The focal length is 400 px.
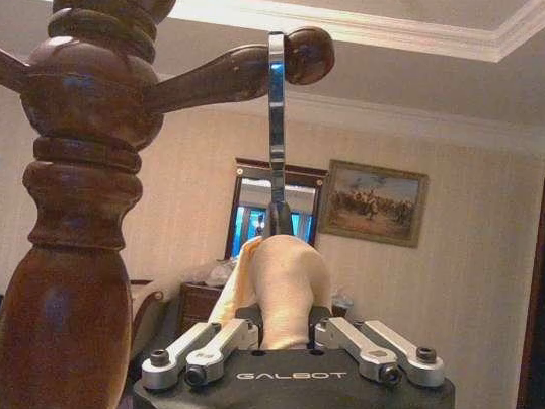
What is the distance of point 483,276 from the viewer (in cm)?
335.2

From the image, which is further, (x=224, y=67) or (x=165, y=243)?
(x=165, y=243)

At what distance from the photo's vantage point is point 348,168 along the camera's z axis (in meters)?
3.39

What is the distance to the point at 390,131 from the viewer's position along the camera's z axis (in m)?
3.44

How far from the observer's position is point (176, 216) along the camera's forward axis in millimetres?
3324

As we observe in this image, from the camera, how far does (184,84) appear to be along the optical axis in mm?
240

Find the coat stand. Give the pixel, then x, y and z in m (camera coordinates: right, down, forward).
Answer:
(84, 178), at (-0.111, -0.015, 0.233)

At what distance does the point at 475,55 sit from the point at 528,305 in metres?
2.13

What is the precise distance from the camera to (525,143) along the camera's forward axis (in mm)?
3462

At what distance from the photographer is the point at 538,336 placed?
3154mm

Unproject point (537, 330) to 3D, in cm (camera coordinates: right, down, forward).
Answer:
(209.6, 100.1, 316.7)

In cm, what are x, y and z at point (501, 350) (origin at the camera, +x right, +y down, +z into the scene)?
(190.2, 121.6, 330.2)

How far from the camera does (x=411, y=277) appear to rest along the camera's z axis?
3.33 metres

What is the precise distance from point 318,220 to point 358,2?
1649 mm

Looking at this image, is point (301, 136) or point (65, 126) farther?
point (301, 136)

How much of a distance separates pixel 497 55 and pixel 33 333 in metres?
2.84

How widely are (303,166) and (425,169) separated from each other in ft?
3.40

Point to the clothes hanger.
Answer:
(277, 128)

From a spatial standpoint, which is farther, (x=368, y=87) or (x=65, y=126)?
(x=368, y=87)
